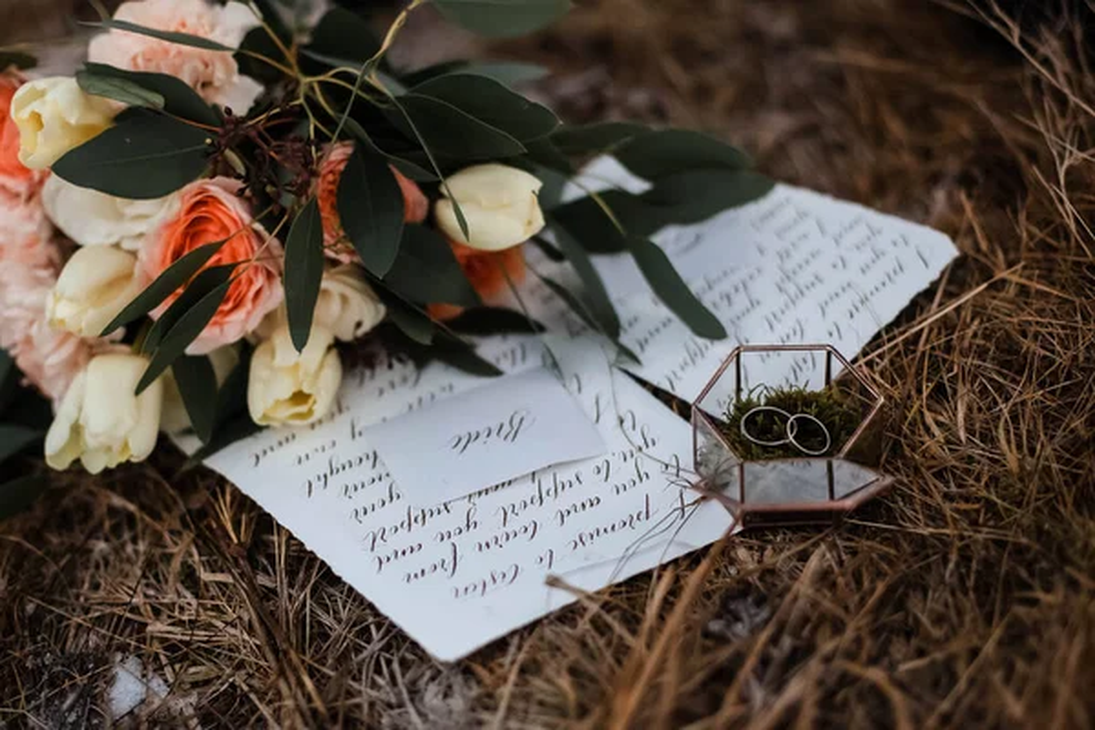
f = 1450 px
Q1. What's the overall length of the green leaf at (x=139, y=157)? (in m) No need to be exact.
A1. 0.07 m

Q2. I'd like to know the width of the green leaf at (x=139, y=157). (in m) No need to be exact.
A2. 0.04 m

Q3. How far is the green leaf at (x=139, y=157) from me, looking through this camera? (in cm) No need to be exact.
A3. 62 cm

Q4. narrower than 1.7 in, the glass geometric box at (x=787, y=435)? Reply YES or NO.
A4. NO

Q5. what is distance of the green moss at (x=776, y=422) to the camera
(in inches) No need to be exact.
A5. 24 in

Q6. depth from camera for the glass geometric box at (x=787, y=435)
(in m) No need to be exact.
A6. 0.60 m

